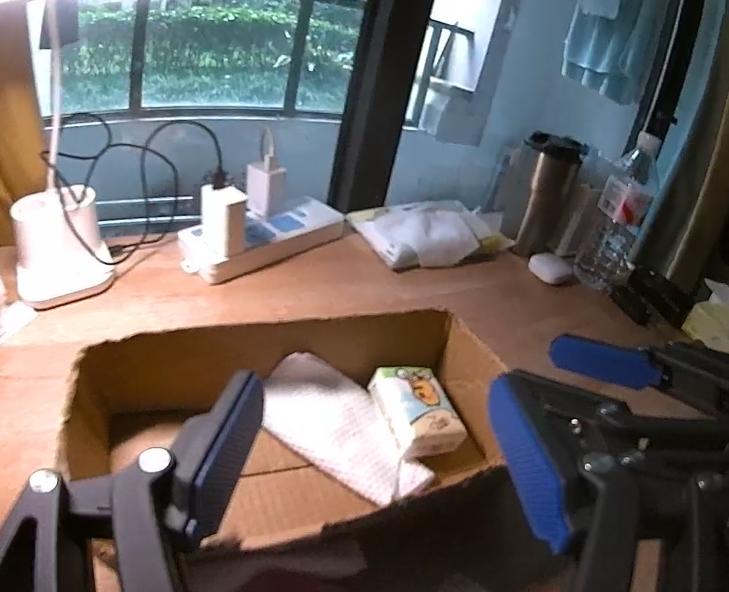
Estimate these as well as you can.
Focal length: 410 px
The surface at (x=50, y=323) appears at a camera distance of 0.28m.
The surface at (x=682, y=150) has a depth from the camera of 0.74m.
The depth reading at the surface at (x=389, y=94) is 0.53m.
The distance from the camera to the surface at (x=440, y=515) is 0.24m.
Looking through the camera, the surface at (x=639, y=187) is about 0.43m away.
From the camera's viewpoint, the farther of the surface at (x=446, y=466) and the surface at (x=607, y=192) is the surface at (x=607, y=192).
